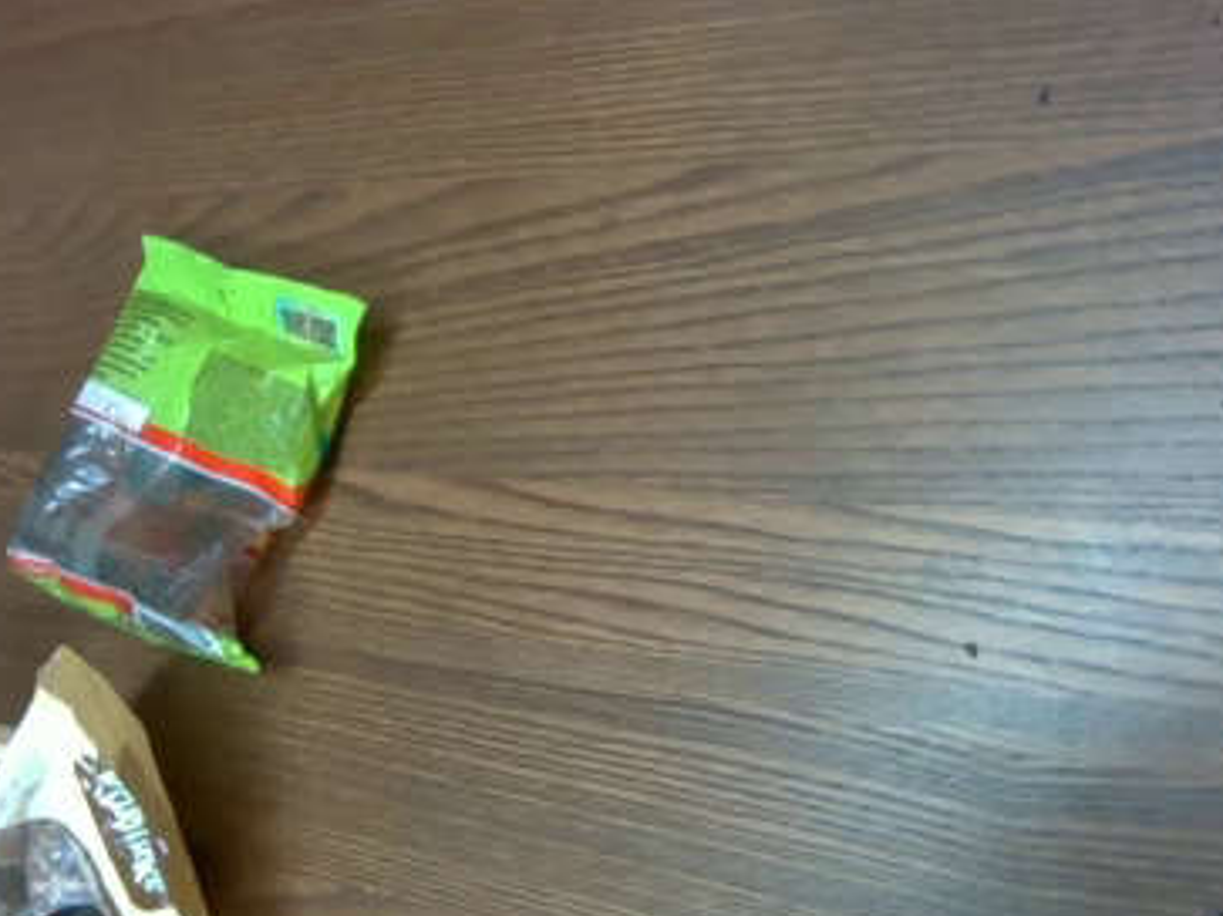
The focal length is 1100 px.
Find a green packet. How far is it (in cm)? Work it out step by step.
Position in the image: (170, 486)
Edge pixels: (125, 627), (245, 273)
Span in pixels = sqrt((245 - 125)**2 + (627 - 273)**2) = 374 px
Actual span ~ 15.4 cm
Depth = focal length * actual span / span in pixels = 1100 * 15.4 / 374 = 45.3 cm
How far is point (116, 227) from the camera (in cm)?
51.4
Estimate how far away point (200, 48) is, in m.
0.505
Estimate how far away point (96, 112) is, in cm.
52.9
